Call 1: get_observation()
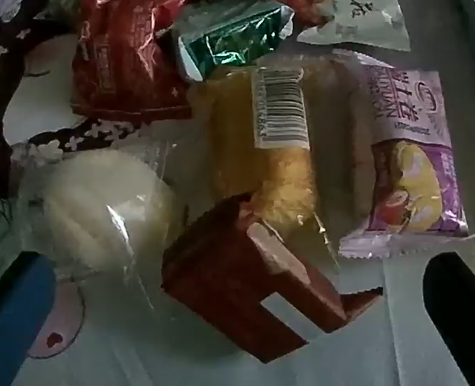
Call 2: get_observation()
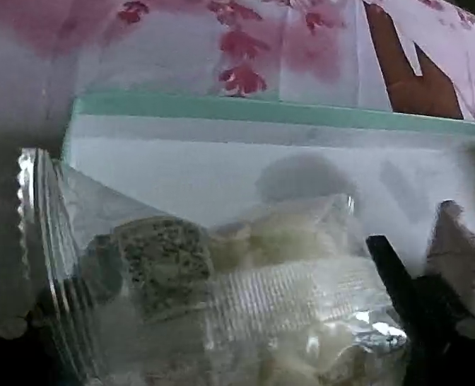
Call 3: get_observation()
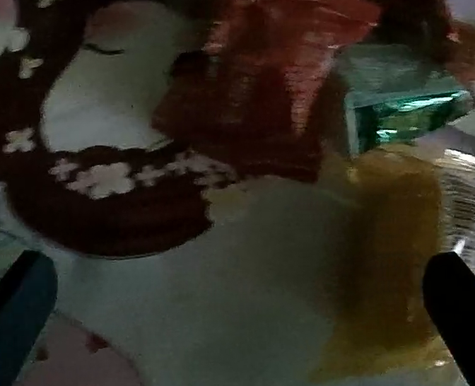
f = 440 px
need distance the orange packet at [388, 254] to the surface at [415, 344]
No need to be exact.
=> About 35 mm, straight-line.
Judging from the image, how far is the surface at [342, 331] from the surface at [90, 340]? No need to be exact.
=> It's about 99 mm.
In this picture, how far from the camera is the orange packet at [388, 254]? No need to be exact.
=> The depth is 150 mm.
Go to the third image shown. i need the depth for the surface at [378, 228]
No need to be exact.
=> 157 mm or so.
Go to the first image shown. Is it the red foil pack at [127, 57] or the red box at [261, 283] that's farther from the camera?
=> The red foil pack lies farther out.
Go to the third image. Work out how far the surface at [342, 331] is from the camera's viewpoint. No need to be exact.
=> 169 mm.
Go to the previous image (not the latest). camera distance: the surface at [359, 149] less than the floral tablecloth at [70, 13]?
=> No
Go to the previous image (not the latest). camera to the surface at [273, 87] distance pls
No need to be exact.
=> Its depth is about 228 mm.
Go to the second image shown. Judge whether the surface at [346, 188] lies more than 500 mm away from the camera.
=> No
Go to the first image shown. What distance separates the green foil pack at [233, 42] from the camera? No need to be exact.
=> Roughly 207 mm from the viewpoint.
